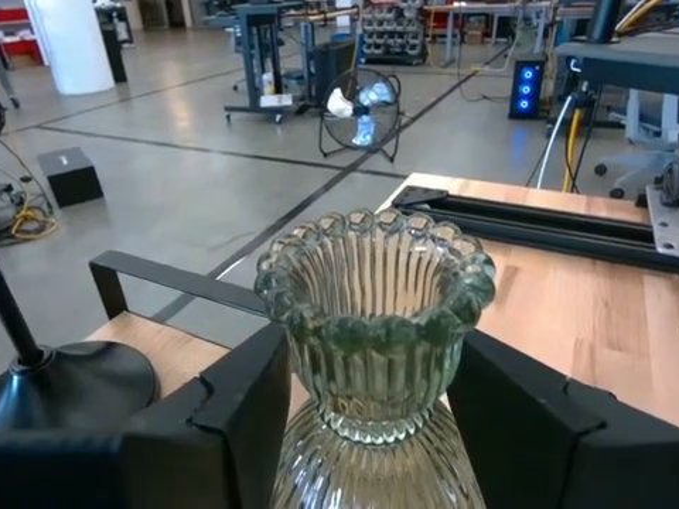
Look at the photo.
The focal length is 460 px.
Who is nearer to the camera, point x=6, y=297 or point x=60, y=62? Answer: point x=6, y=297
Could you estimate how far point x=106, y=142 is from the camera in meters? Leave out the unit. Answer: 3.72
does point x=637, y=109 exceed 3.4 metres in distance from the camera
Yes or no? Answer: No.
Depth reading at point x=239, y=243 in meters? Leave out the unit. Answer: 2.25
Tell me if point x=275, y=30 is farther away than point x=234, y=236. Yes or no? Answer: Yes.
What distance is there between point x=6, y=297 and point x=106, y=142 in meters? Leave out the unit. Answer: 4.13
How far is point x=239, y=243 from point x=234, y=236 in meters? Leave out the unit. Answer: 0.09
